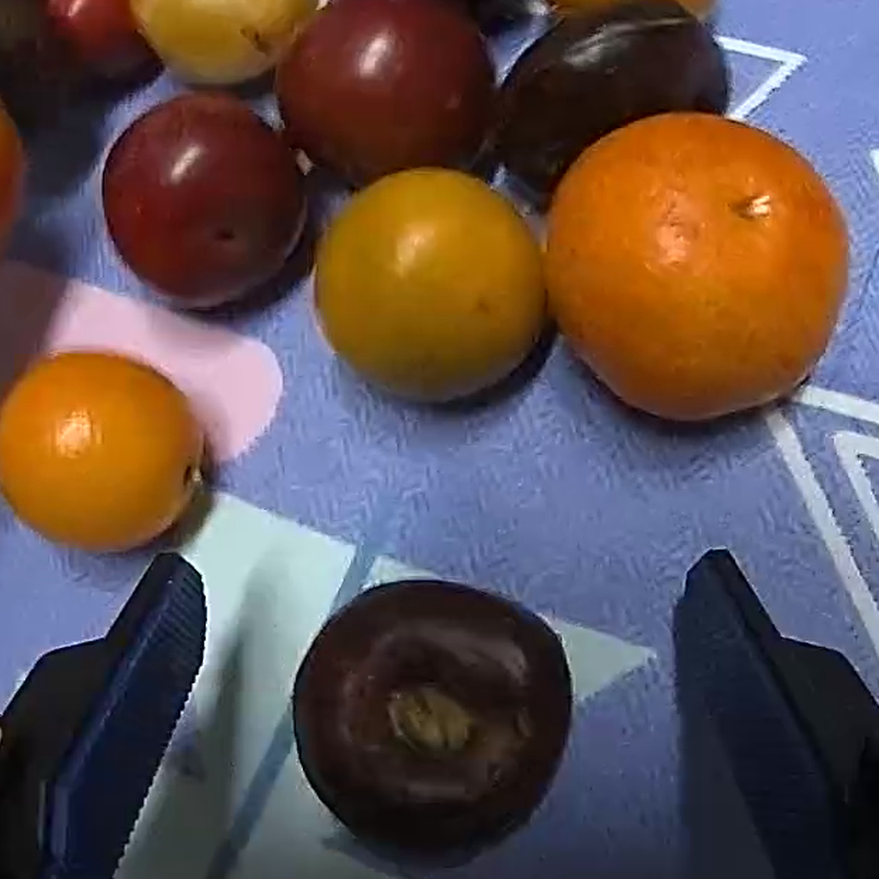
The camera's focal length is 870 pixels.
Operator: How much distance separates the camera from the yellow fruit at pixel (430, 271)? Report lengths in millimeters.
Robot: ~126 millimeters.
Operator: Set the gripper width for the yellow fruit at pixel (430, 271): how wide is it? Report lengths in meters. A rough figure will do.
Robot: ~0.04 meters.
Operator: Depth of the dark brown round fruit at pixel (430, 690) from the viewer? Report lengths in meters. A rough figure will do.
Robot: ~0.11 meters.
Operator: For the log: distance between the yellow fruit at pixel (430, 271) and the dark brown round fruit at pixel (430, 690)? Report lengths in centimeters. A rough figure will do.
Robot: ~6 centimeters.
